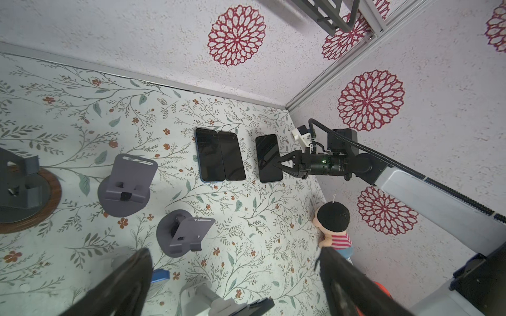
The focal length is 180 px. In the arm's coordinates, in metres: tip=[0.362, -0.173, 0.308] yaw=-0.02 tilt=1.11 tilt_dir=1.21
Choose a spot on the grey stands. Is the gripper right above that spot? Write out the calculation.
Grey stands: at (128, 180)
Going straight down, the gripper lands at: (139, 267)
Gap right in the picture ≈ -0.056 m
Gap up in the picture ≈ 0.113 m
Picture right, in the arm's axes = (cos(yaw), sin(yaw)) = (cos(-0.02), sin(-0.02)) = (1.000, -0.020)
Picture up, in the arm's axes = (-sin(yaw), cos(yaw)) = (0.020, 1.000)
Move = gap right · picture right + gap up · picture up = -0.056 · (1.000, -0.020) + 0.113 · (0.020, 1.000) = (-0.054, 0.114) m
Goal = tip + move = (0.362, -0.173) + (-0.054, 0.114) = (0.308, -0.059) m
Distance to move = √((-0.054)² + 0.114²) = 0.126 m
Lined up (within 0.02 m)? 0.126 ≥ 0.02, so no
